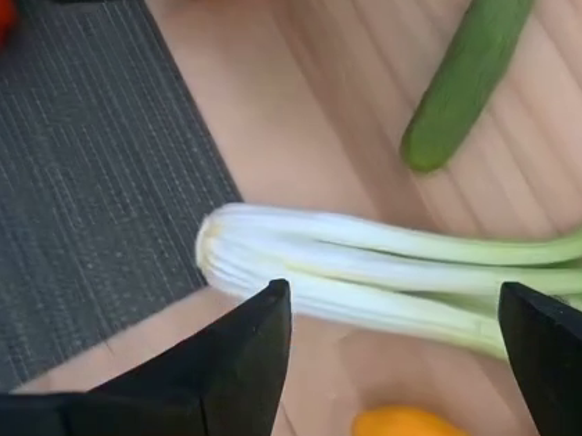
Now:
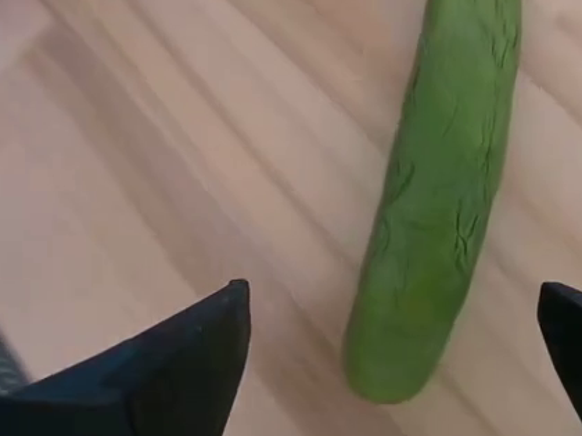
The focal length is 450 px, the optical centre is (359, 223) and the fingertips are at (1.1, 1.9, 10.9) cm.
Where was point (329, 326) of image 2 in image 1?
[393, 135]
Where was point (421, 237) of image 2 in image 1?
[459, 83]
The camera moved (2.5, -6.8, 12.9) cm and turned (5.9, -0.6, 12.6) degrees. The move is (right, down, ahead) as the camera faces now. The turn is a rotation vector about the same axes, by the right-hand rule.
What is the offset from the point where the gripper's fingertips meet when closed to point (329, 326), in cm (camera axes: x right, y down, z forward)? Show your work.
In image 1: (393, 135)
Lens distortion: small
Without the rotation = (393, 135) rotated by (-5.9, 0.6, -12.6) degrees = (382, 176)
Disparity in y = 176 - 326 = -150 px
Pixels from centre = 176 - 223 = -47 px
Depth = (focal length * move down - pixels from centre * move ahead) / disparity = (450 * (-6.8) - (-47) * 12.9) / (-150) = (-3060 - (-606.3)) / (-150) = -2453.7 / (-150) = 16.4 cm
Right of the camera = (x - centre x) * depth / focal length = (329 - 359) * 16.4 / 450 = -1.1 cm
Down from the camera = (y - centre y) * depth / focal length = (326 - 223) * 16.4 / 450 = 3.8 cm
From the fingertips = (right, down, depth) - fingertips = (-1.1, 3.8, 16.4) - (1.1, 1.9, 10.9) = (-2.2, 1.9, 5.5) cm
If I closed now, would that point be between the fingertips? no
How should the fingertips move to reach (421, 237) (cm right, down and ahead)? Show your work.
In image 1: (459, 83)
Lens distortion: small
Without the rotation = (459, 83) rotated by (-5.9, 0.6, -12.6) degrees = (434, 114)
Disparity in y = 114 - 237 = -123 px
Pixels from centre = 114 - 223 = -109 px
Depth = (focal length * move down - pixels from centre * move ahead) / disparity = (450 * (-6.8) - (-109) * 12.9) / (-123) = (-3060 - (-1406.1)) / (-123) = -1653.9 / (-123) = 13.4 cm
Right of the camera = (x - centre x) * depth / focal length = (421 - 359) * 13.4 / 450 = 1.8 cm
Down from the camera = (y - centre y) * depth / focal length = (237 - 223) * 13.4 / 450 = 0.4 cm
From the fingertips = (right, down, depth) - fingertips = (1.8, 0.4, 13.4) - (1.1, 1.9, 10.9) = (0.7, -1.5, 2.5) cm
If I closed now, would that point be between the fingertips? no
